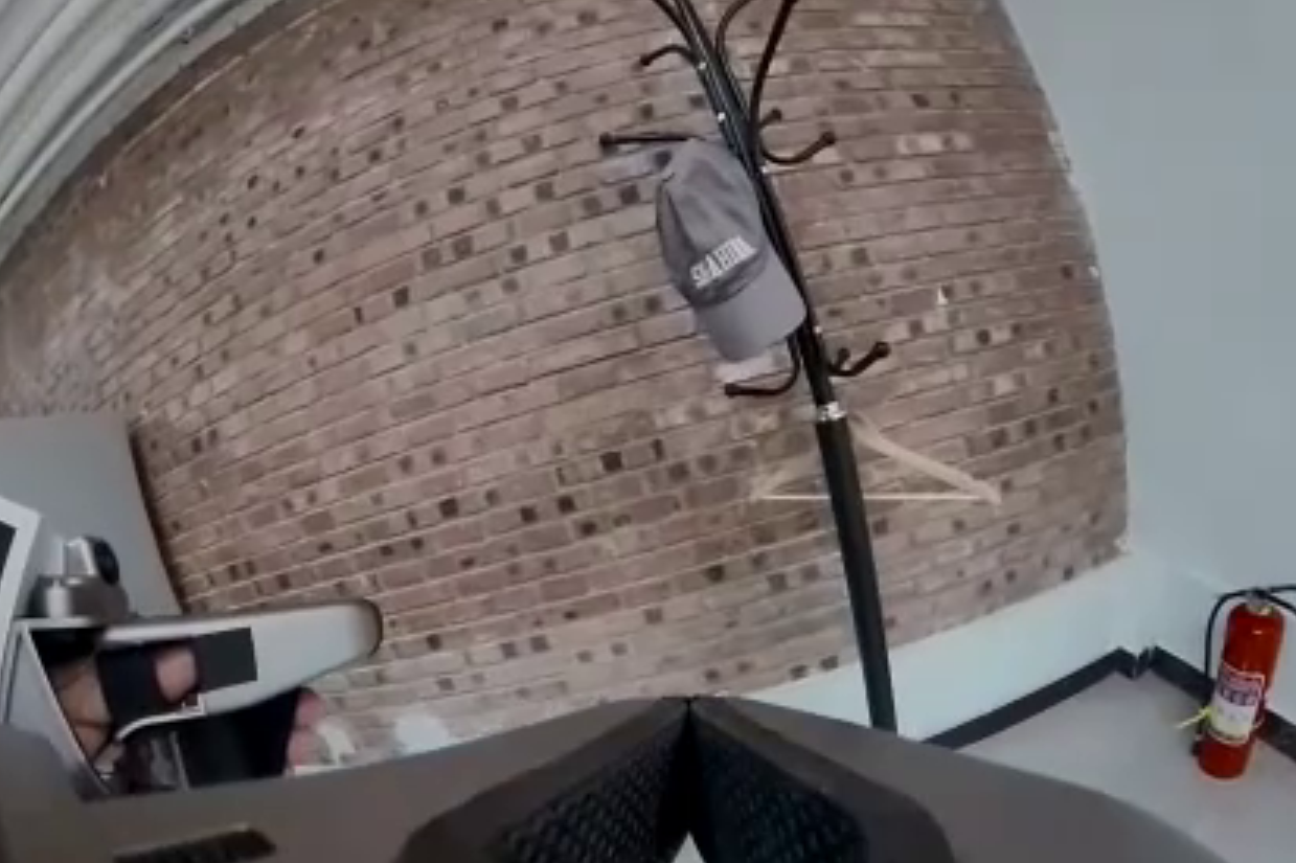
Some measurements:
How broad is the cap in mm? A rough figure will do. Return JSON.
Answer:
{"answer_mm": 126}
Please tell me the depth of the cap as seen from the camera. Answer in mm. A rough figure will do. Return JSON.
Answer:
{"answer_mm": 545}
